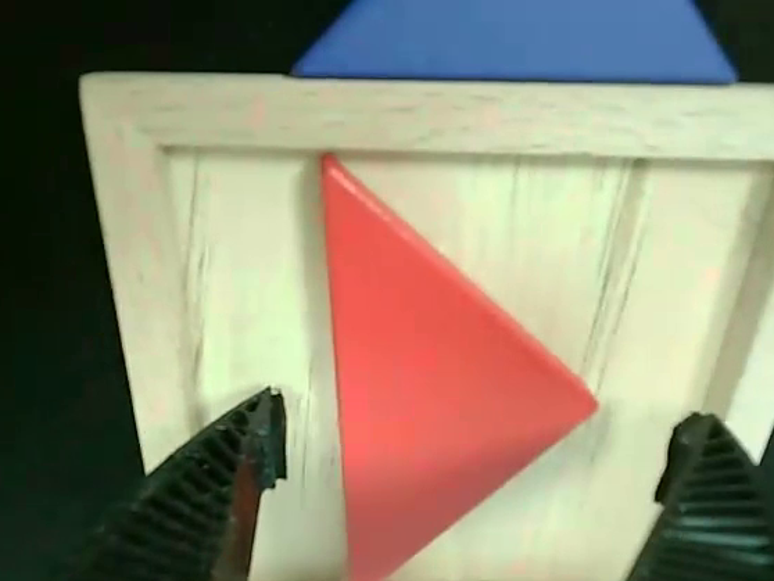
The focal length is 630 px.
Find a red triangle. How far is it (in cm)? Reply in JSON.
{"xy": [418, 376], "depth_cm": 12.5}
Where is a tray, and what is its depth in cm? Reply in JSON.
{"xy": [126, 278], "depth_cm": 11.2}
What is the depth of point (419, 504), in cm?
13.9
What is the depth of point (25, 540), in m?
0.144
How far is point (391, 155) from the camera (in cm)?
10.8
